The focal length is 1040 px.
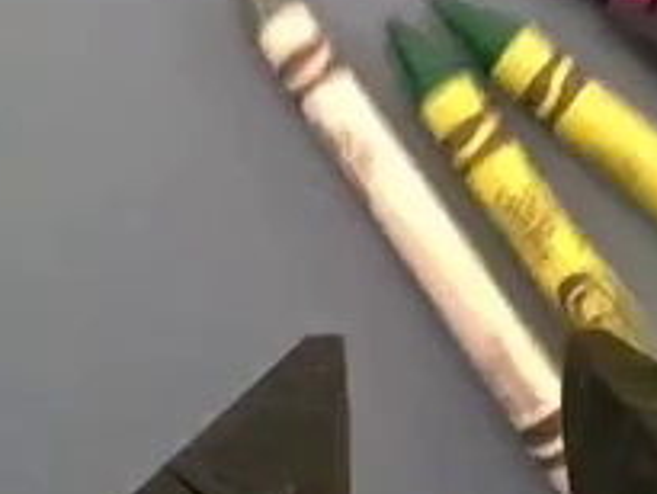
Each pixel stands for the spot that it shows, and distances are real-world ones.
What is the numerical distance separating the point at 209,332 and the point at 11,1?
0.057 metres

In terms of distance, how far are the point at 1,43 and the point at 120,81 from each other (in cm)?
1.8

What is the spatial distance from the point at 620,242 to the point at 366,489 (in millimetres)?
49

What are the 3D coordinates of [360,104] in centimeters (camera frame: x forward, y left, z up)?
(14.5, -0.5, 2.0)

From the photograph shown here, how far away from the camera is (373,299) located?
14.6 cm

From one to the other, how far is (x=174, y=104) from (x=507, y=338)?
0.189 ft

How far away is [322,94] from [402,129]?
0.043ft

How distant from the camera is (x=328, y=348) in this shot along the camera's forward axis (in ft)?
0.323

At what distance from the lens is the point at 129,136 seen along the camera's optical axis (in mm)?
150

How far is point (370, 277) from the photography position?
0.146 metres

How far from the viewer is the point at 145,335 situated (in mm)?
145

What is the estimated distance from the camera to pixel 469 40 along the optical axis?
15.0 cm

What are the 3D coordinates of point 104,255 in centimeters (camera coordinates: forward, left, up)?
(14.7, 3.1, -0.1)

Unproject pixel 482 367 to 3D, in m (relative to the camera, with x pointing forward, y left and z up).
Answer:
(0.141, -0.021, -0.016)

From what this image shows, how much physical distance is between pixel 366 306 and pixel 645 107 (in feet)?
0.165

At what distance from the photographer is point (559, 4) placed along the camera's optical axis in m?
0.154

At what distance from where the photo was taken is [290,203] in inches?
5.83

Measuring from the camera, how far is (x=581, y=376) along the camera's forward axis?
96 mm
